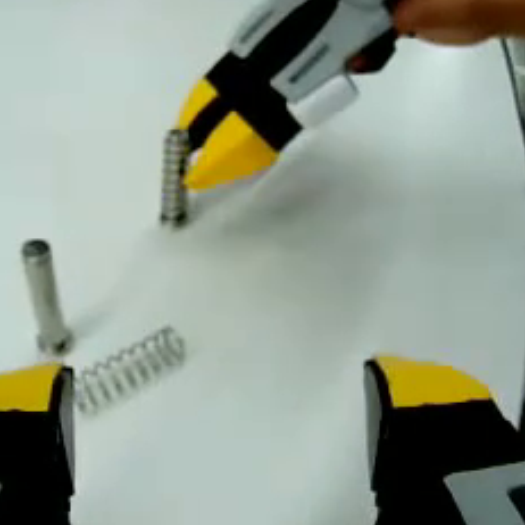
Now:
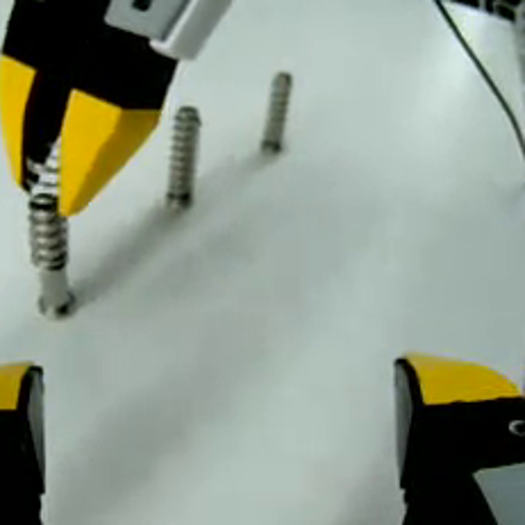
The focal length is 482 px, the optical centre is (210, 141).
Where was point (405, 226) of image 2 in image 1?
[404, 234]
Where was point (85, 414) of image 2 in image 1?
[93, 451]
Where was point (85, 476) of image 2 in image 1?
[97, 512]
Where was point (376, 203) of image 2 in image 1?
[374, 211]
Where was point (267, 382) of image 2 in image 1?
[270, 409]
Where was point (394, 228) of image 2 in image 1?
[393, 237]
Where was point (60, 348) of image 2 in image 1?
hidden
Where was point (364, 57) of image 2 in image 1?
hidden
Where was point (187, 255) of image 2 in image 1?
[186, 278]
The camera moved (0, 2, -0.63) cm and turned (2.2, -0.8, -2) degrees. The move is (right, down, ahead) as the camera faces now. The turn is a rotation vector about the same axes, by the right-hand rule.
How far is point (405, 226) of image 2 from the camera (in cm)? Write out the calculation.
Match in image 1: (404, 234)
Lens distortion: too large to triangulate
Depth ≈ 28.2 cm
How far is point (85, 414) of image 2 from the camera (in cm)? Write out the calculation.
Match in image 1: (93, 451)
Lens distortion: too large to triangulate
Depth ≈ 15.2 cm
